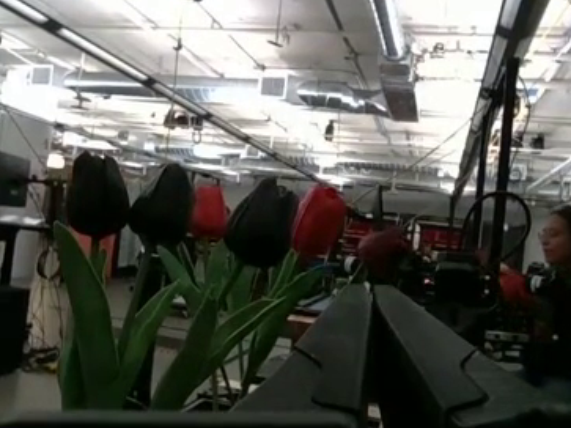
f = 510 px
Prompt: distance from the point at column 373, row 173 to the point at column 349, row 22?
(1) 1.0 m (2) 1.8 m (3) 0.6 m
Response: (2) 1.8 m

Prompt: distance from camera to the point at column 235, row 121?
(1) 5.6 m (2) 3.3 m
Response: (1) 5.6 m

Prompt: Which one is deeper in the image, the point at column 129, row 32 or the point at column 142, row 142?
(1) the point at column 142, row 142 (2) the point at column 129, row 32
Response: (1) the point at column 142, row 142

Prompt: Determine whether the point at column 389, row 161 or the point at column 349, row 22 is closer to the camera.
(1) the point at column 389, row 161 (2) the point at column 349, row 22
Response: (2) the point at column 349, row 22

Prompt: Find the distance between the point at column 290, row 22 and the camera.
(1) 4.3 m (2) 2.1 m
Response: (1) 4.3 m

Prompt: Could you estimate how far the point at column 373, row 173 is from the camera?
(1) 8.4 m (2) 3.6 m (3) 5.5 m
Response: (3) 5.5 m

Prompt: Quick check: how far is the point at column 389, row 161 from the point at column 235, row 121?
(1) 2.6 m (2) 1.7 m
Response: (2) 1.7 m

